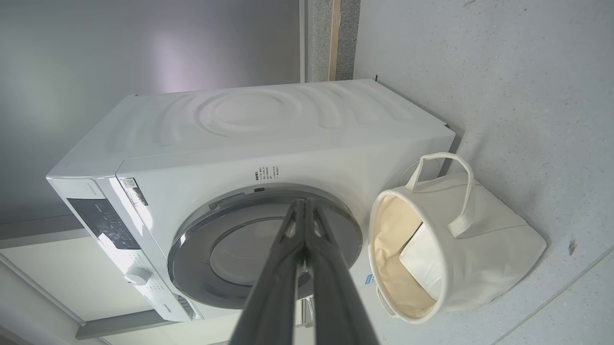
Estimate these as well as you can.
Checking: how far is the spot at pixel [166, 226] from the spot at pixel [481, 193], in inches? About 25.8in
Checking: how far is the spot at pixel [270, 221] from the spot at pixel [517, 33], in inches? About 24.4in
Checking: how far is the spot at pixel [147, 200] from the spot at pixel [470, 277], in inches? About 22.9in
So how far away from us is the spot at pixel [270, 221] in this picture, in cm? About 51.3cm
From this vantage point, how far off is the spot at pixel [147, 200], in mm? About 453mm
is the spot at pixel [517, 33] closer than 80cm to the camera Yep
